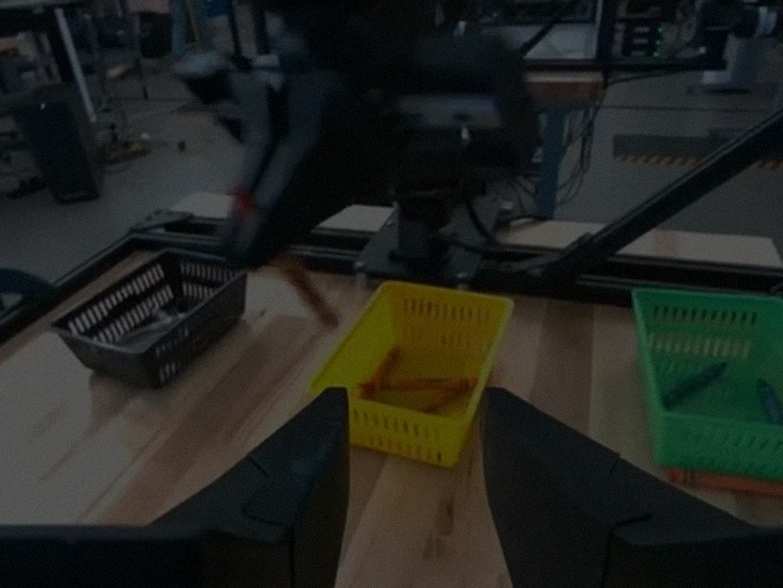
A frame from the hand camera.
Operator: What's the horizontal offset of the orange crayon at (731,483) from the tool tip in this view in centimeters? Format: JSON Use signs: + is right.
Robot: {"right_cm": 21.7}
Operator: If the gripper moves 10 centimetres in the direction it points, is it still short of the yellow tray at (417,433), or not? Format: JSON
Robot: {"result": true}
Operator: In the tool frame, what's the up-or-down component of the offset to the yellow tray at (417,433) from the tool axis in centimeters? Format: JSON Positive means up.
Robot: {"up_cm": -14.0}
